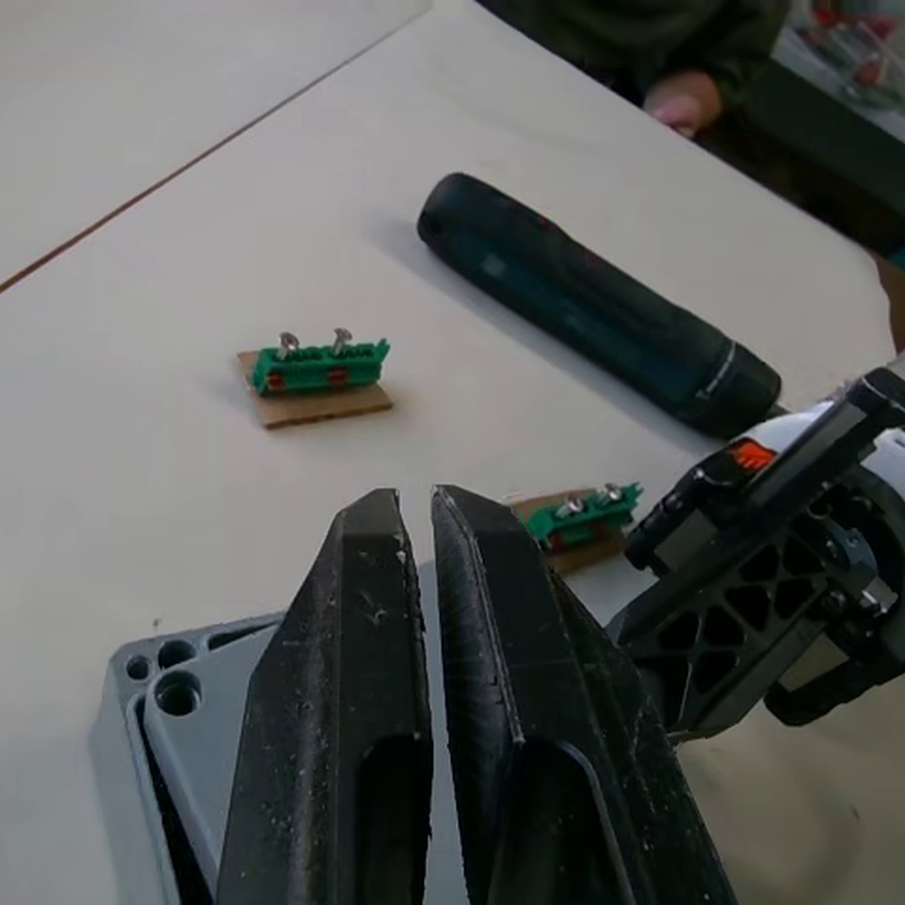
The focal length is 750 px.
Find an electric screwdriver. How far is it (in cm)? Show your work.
Location: (508, 249)
Opposite edges: (572, 345), (619, 273)
Size in pixels = sqrt((619 - 572)^2 + (345 - 273)^2) = 86 px
Physical size: about 3.6 cm
Distance = focal length * physical size / size in pixels = 750 * 3.6 / 86 = 31.4 cm
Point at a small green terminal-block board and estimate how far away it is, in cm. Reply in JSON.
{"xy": [308, 368], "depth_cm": 24.2}
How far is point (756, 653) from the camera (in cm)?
16.3
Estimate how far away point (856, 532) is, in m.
0.17
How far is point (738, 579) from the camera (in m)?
0.16
